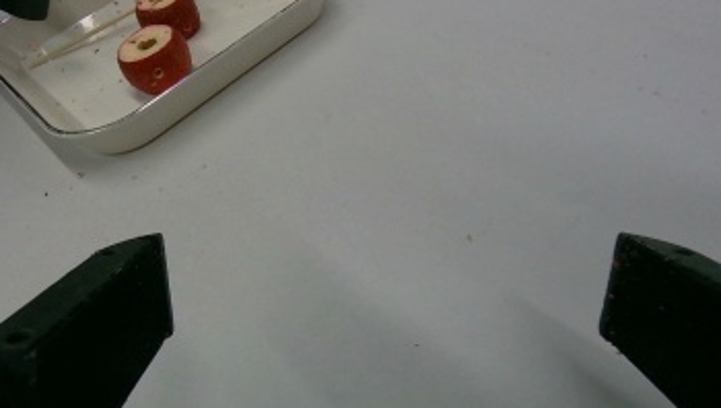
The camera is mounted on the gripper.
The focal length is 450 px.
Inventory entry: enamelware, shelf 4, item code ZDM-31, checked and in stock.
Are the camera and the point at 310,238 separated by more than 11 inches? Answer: Nope.
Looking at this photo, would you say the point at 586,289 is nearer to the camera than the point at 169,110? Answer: Yep.
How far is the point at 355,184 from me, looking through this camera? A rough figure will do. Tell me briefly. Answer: 6 inches, roughly.
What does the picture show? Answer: A white tray with a dark rim holds red, round pieces with pale cut tops and a thin stick, on a light surface with two dark gripper jaws in front.
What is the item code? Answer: The item code is ZDM-31.
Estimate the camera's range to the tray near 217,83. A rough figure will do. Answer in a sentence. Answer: I'd estimate 8 inches.
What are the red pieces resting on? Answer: The red pieces are in a white tray.
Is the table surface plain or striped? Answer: Plain
